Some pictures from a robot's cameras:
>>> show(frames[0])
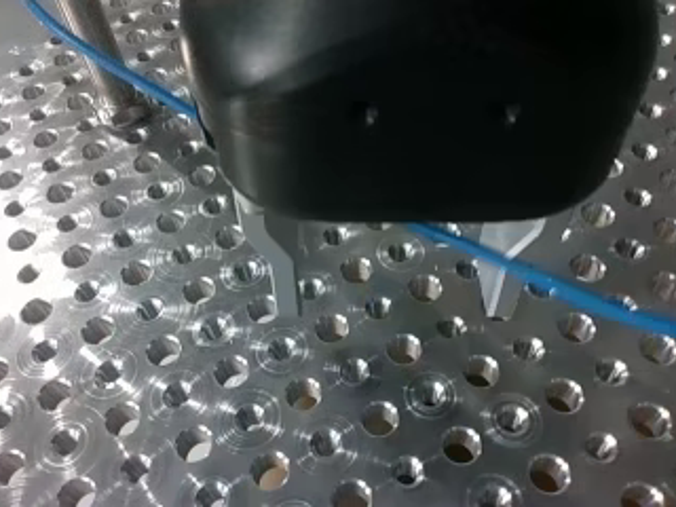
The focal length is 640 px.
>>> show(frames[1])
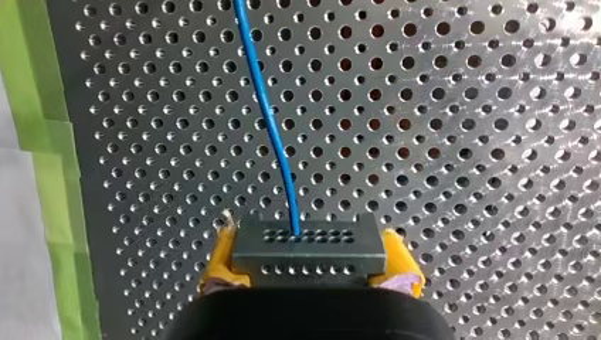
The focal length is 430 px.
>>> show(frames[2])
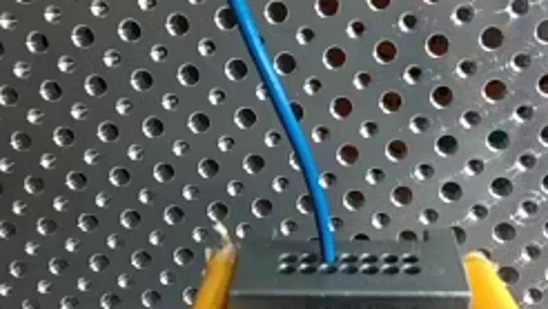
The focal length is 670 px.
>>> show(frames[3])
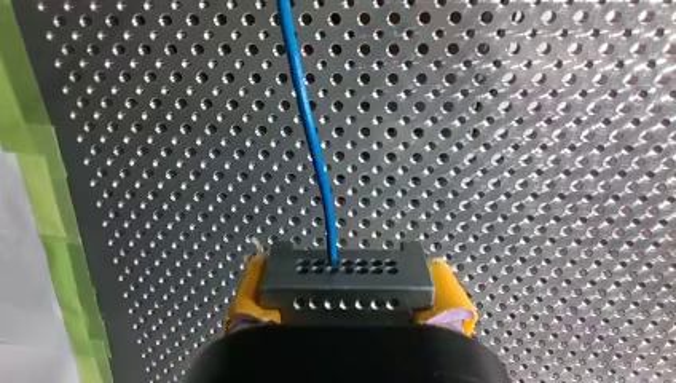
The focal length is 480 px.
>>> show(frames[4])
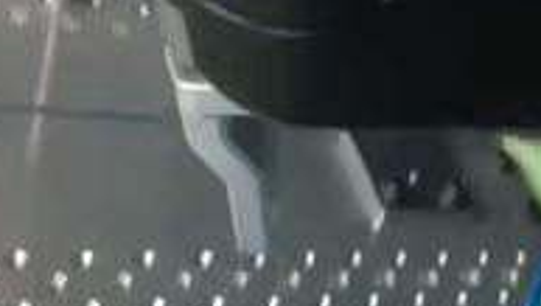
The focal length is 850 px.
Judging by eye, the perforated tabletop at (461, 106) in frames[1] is 11 inches from the camera.
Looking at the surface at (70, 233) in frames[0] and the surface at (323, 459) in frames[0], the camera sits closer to the surface at (323, 459) in frames[0].
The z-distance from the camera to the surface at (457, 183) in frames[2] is 11 inches.
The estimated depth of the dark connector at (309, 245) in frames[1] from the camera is 5 inches.
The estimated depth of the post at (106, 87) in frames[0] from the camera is 8 inches.
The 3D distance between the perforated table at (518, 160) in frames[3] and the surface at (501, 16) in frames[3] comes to 4 inches.
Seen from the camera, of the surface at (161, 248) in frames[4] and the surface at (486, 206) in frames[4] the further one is the surface at (486, 206) in frames[4].
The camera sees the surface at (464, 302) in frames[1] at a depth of 13 inches.
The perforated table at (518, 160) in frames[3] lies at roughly 14 inches from the camera.
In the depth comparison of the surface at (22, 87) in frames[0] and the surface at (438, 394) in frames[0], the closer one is the surface at (438, 394) in frames[0].
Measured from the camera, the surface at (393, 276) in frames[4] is 13 inches away.
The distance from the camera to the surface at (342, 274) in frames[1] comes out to 4 inches.
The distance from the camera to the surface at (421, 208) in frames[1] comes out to 12 inches.
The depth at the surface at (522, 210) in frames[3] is 15 inches.
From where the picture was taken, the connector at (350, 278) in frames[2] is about 5 inches away.
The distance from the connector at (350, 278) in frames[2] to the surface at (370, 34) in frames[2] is 6 inches.
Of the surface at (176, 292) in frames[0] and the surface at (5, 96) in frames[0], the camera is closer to the surface at (176, 292) in frames[0].
